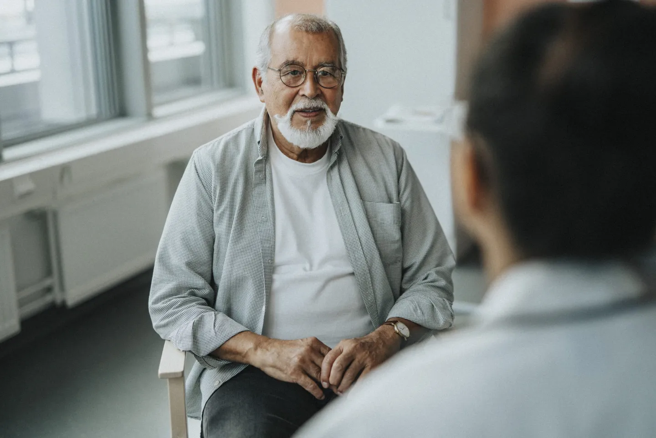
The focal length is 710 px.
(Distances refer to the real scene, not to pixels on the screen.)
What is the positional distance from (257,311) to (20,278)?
2.00m

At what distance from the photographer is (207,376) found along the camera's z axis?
183cm

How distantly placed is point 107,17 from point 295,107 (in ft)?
8.26

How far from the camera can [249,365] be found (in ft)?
5.89

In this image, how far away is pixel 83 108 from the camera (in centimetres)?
401

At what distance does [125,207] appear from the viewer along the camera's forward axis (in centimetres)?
382

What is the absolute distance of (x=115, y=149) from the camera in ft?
11.9

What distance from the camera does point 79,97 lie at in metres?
3.98

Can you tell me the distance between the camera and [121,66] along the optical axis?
13.6 ft

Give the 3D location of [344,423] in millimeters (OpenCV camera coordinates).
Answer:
(15, 193, 675)

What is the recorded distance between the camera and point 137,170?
383cm

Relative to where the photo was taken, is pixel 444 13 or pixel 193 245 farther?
pixel 444 13

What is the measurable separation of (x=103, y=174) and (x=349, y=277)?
2.12 metres

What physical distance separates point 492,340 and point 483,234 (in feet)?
0.39

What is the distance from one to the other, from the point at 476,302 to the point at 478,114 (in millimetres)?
3018

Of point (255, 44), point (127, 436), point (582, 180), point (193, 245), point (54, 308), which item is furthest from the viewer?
point (255, 44)

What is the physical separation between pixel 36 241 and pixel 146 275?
77 cm

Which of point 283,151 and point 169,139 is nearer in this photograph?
point 283,151

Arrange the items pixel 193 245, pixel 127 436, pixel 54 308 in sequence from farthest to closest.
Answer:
pixel 54 308 > pixel 127 436 > pixel 193 245

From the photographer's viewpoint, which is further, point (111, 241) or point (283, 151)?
point (111, 241)

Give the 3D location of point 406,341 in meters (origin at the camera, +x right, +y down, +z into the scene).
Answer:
(0.20, 0.32, 1.84)

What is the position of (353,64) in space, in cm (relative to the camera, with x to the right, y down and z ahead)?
(13, -79, 365)

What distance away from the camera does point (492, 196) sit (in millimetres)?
671
